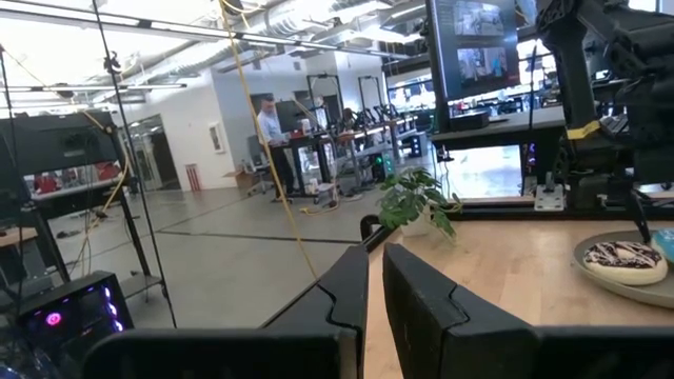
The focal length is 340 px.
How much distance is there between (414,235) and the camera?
0.693 meters

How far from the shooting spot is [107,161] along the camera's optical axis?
2382mm

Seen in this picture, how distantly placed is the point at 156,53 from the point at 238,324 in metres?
4.554

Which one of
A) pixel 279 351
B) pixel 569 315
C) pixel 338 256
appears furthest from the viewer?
pixel 338 256

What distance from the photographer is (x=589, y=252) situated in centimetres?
46.4

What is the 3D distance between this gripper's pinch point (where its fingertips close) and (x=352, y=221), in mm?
3369

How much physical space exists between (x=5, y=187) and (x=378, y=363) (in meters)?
2.402

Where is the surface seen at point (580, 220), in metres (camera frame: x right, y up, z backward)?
(0.444, -0.051, -0.623)

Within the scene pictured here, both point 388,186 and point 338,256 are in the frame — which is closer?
point 388,186

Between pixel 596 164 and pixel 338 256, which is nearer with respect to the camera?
pixel 596 164

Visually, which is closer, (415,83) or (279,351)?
(279,351)

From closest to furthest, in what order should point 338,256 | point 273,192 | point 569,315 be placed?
point 569,315 → point 338,256 → point 273,192

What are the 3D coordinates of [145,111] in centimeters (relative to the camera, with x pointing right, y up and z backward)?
(-305.7, 128.9, -533.6)

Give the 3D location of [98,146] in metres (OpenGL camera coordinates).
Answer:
(-1.674, 0.319, -2.343)

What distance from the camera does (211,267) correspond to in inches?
116.31

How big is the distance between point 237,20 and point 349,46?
1.616 metres

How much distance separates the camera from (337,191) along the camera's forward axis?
4414 millimetres

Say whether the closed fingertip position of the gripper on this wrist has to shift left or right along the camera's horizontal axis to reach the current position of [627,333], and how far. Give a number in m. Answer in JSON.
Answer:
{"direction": "right", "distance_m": 0.019}

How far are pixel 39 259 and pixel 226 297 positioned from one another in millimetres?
1085

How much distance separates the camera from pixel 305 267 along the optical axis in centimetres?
262.3

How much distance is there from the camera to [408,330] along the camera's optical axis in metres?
0.079

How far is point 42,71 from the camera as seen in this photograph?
157.35 inches

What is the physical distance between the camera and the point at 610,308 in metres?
0.386

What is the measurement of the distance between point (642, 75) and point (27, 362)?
2.380 meters

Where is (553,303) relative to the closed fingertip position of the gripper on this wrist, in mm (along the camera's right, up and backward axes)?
(251, -117, -304)

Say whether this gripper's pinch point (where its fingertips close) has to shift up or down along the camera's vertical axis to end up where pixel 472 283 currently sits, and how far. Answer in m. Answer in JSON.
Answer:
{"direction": "down", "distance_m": 0.113}

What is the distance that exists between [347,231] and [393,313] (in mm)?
3155
